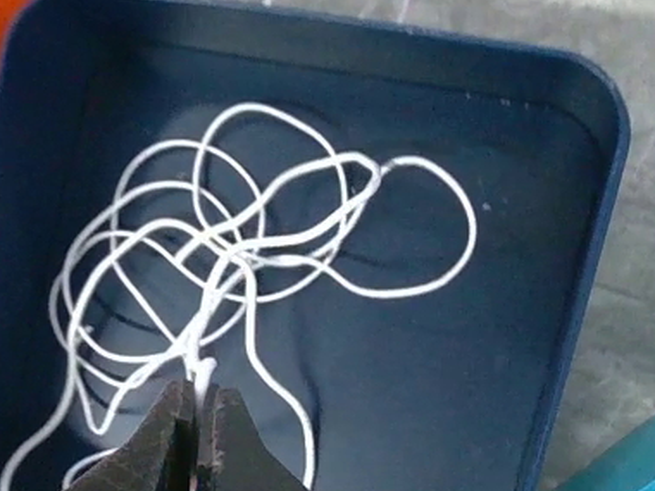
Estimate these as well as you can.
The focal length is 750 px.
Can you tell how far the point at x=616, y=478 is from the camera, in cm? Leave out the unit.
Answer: 21.1
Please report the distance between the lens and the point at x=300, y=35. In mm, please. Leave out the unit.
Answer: 227
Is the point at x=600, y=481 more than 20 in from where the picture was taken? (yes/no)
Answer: No
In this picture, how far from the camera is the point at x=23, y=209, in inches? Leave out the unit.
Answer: 9.9
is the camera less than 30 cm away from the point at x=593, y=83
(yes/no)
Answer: Yes
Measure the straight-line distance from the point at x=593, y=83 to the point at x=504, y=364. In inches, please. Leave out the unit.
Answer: 3.6
